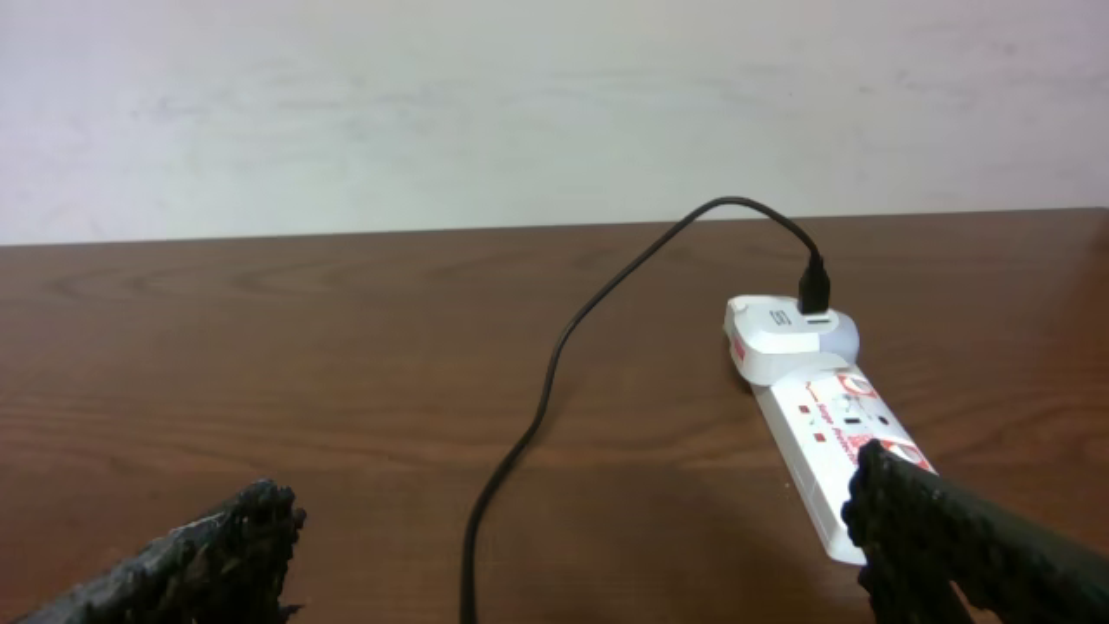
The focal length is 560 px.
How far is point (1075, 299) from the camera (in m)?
0.449
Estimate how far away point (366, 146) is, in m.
0.583
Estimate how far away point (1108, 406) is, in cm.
34.2
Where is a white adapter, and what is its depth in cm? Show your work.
Position in the image: (794, 349)
Opposite edges: (776, 441), (876, 392)
Span in the image = sqrt((876 - 776)**2 + (441 - 392)**2) = 111 px
Actual span ~ 6.7 cm
Distance from the camera = focal length * actual span / span in the image = 560 * 6.7 / 111 = 33.8 cm
